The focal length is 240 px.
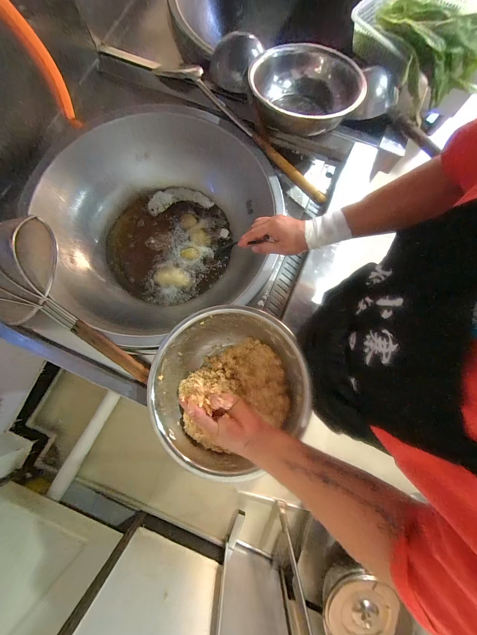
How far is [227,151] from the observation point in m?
0.78

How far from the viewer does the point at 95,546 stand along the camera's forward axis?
0.96m

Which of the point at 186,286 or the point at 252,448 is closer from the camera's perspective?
the point at 252,448

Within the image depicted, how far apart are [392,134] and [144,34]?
104.4 cm

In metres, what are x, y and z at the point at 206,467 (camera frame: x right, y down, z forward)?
(-0.066, 0.314, 0.507)

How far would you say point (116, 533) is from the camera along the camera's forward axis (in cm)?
105.9

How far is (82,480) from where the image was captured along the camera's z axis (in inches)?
48.64

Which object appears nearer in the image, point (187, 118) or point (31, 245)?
point (31, 245)

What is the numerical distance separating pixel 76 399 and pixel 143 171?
51.05 inches

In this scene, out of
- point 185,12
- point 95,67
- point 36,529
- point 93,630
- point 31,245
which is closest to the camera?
point 31,245

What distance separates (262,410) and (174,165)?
881 millimetres

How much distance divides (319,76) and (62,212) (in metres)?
0.94

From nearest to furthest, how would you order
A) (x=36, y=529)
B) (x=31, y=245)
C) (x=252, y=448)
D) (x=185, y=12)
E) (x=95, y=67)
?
(x=252, y=448) → (x=31, y=245) → (x=95, y=67) → (x=36, y=529) → (x=185, y=12)

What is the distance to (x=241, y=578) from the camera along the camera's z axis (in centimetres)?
114.4

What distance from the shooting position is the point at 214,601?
3.354ft

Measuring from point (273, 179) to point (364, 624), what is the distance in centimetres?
166.6

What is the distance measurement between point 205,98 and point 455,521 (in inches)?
44.98

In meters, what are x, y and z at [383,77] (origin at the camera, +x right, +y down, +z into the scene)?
(0.452, -0.747, 0.751)

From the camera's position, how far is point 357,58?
2.628 feet

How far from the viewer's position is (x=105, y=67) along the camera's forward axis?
85.8cm

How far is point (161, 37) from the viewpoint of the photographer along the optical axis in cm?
94.9

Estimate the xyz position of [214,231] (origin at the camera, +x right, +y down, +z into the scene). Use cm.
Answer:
(-8.7, -31.8, 89.5)

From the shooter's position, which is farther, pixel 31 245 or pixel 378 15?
pixel 378 15
